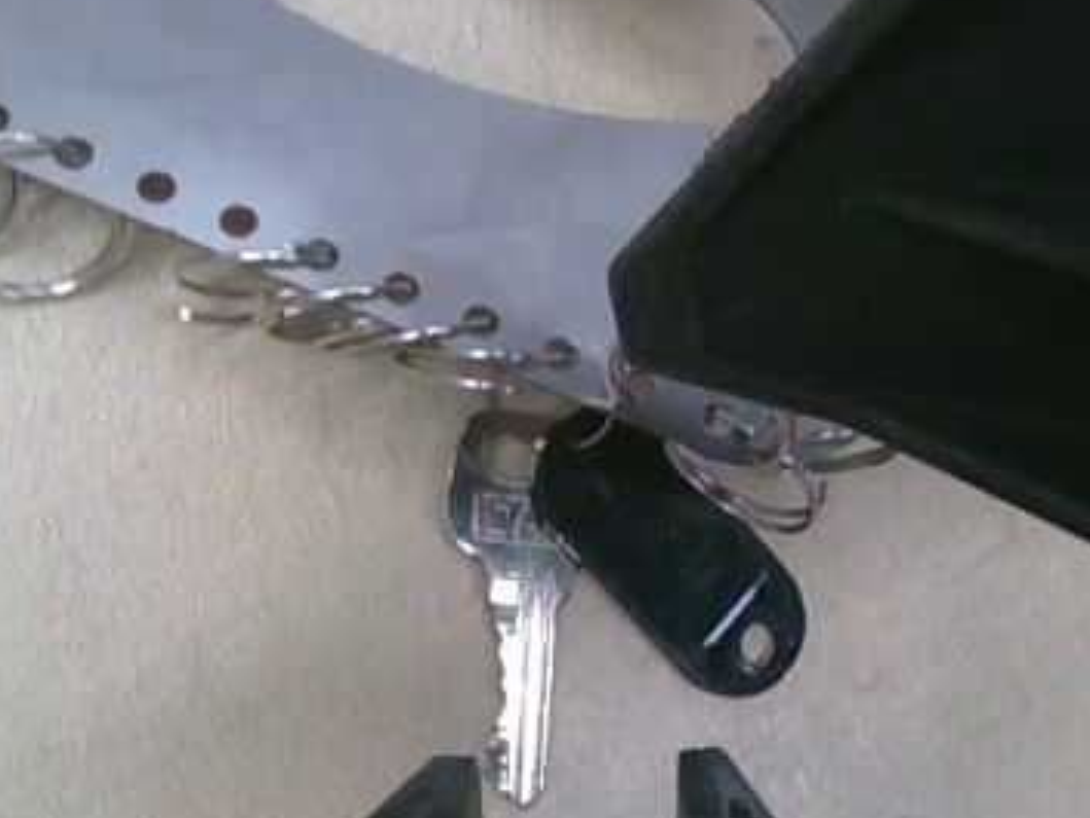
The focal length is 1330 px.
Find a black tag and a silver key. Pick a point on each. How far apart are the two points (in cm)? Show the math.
Black tag: at (680, 560), depth ≈ 18.4 cm
Silver key: at (498, 535), depth ≈ 17.9 cm
Gap across the image ≈ 2.5 cm
Depth gap = 18.4 - 17.9 = 0.5 cm
Total distance = sqrt(gap across the image^2 + depth gap^2) = sqrt(2.5^2 + 0.5^2) = 2.5 cm
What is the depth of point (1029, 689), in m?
0.209
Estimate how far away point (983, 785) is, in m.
0.205
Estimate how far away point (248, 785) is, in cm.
16.9
